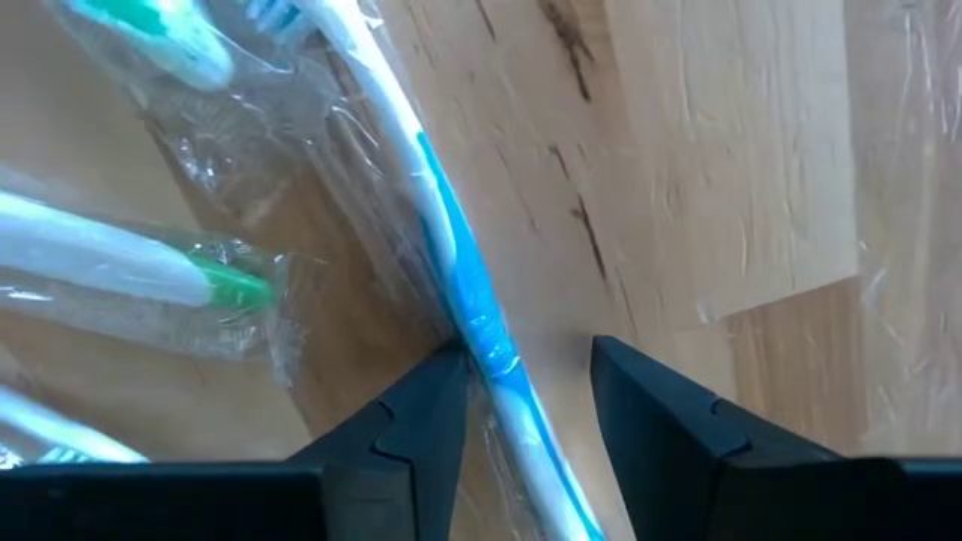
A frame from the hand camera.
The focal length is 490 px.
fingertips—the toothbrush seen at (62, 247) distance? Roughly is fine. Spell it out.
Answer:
Nine centimetres
